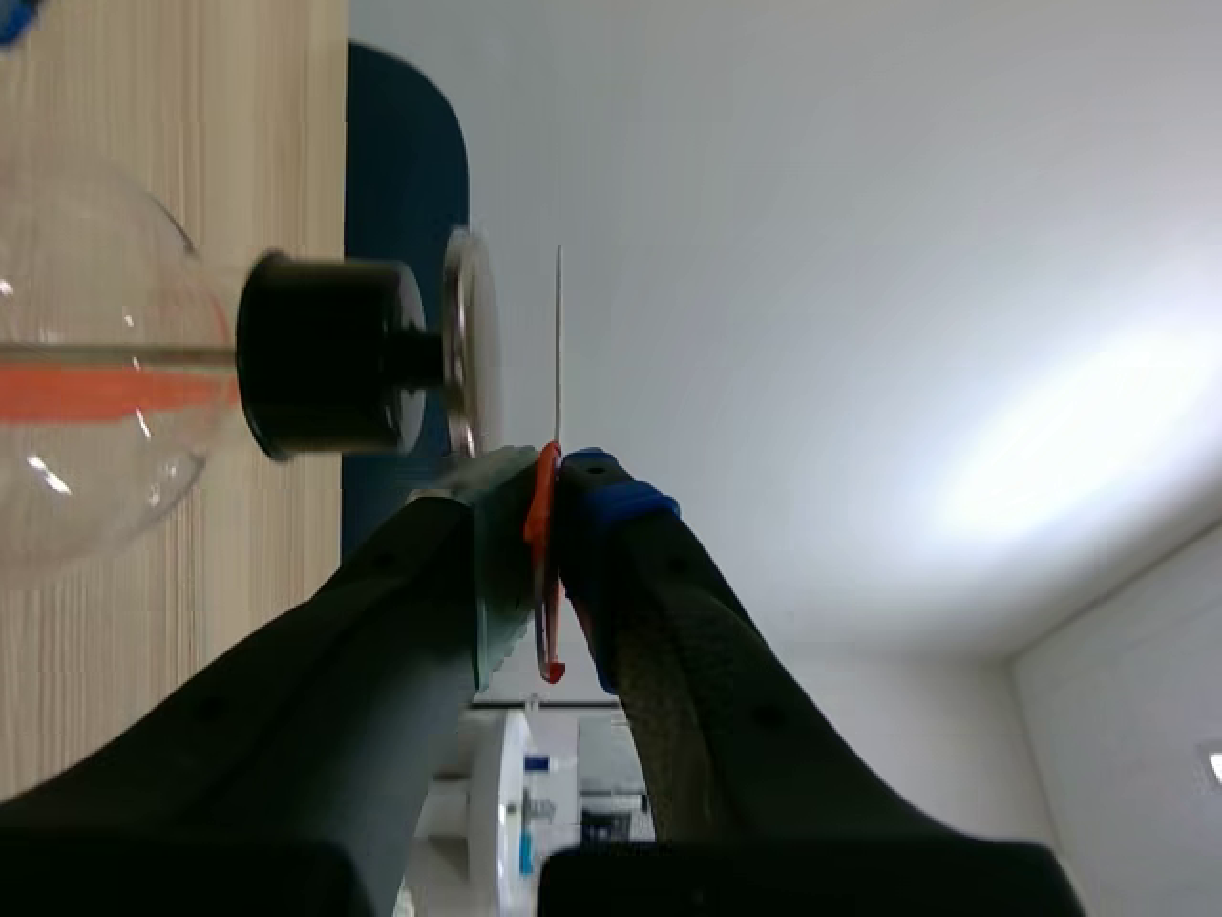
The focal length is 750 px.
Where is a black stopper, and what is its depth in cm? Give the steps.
Position in the image: (337, 354)
Opposite edges: (339, 262), (339, 451)
Apparent span = 451 - 262 = 189 px
Actual span: about 3.4 cm
Depth = focal length * actual span / apparent span = 750 * 3.4 / 189 = 13.5 cm
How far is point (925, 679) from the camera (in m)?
2.58
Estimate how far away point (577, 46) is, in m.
0.89
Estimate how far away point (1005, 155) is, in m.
1.00
